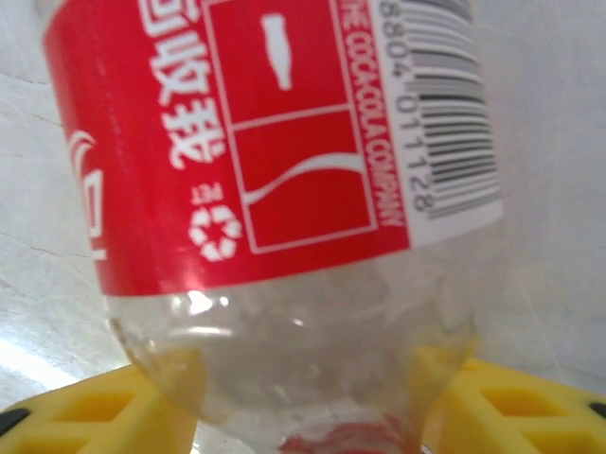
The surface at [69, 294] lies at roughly 10.1 centimetres from the camera.
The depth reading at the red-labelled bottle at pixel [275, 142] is 5.1 centimetres.
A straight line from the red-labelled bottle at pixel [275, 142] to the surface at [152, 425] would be 5.5 centimetres long.
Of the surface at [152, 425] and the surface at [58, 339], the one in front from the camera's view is the surface at [152, 425].
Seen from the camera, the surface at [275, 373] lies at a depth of 6.2 centimetres.
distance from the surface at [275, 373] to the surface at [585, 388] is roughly 7.9 centimetres
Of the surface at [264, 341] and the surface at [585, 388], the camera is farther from the surface at [585, 388].
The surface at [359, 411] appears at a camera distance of 6.5 centimetres.
